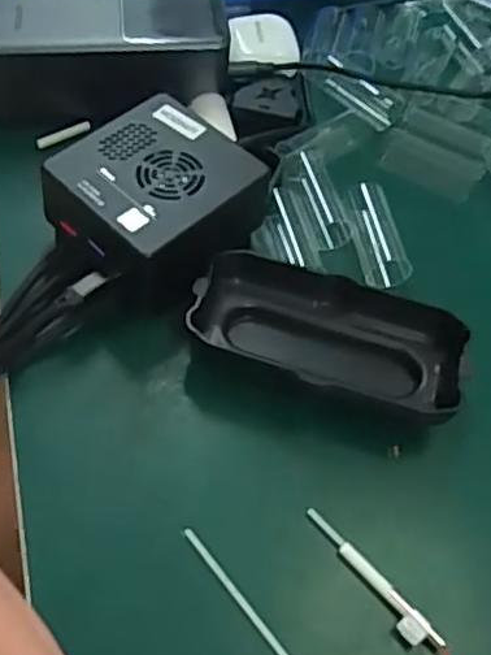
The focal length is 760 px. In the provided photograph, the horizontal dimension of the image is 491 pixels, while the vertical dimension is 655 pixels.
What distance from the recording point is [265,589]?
284 mm

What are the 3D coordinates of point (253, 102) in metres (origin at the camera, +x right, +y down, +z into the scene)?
(0.004, -0.122, 0.405)

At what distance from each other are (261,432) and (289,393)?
0.020m

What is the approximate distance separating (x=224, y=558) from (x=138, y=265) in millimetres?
126

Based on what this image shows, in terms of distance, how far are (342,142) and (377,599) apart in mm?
231

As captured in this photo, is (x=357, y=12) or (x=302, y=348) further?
(x=357, y=12)

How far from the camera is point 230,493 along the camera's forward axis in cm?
30.3

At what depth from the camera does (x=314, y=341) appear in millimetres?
345

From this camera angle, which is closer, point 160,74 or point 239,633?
point 239,633

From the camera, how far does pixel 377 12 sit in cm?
46.7

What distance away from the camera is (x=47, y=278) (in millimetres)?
335

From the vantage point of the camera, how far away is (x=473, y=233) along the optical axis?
1.301 feet

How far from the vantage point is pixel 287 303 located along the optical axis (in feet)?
1.125

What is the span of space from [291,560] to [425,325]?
112mm

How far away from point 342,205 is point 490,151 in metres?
0.087

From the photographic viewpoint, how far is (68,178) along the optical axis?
31.7cm

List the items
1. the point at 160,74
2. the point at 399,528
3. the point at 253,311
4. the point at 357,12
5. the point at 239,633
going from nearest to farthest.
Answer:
the point at 239,633, the point at 399,528, the point at 253,311, the point at 160,74, the point at 357,12

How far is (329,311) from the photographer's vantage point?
13.43 inches

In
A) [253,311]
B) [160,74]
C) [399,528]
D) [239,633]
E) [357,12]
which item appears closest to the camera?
[239,633]

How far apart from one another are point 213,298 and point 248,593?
126mm

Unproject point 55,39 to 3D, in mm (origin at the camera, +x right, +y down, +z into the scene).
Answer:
(-96, -146, 366)

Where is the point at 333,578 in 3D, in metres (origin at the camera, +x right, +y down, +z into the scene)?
(0.031, 0.091, 0.288)

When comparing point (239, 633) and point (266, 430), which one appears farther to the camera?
point (266, 430)
